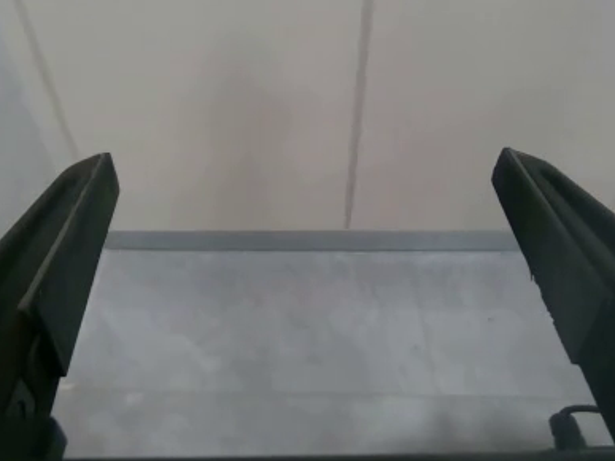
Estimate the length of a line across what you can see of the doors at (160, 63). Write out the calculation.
Actual span ≈ 39.7 cm
Opposite edges: (48, 63), (356, 63)
Span in pixels = 356 − 48 = 308 px
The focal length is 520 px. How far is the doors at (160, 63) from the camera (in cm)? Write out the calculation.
Depth = focal length × actual span ÷ span in pixels = 520 × 39.7 ÷ 308 = 67.0 cm
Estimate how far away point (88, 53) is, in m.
0.657
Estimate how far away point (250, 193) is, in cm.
81.3
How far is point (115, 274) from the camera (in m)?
0.954
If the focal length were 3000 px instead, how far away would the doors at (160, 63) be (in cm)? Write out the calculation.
Depth = focal length × actual span ÷ span in pixels = 3000 × 39.7 ÷ 308 = 386.7 cm
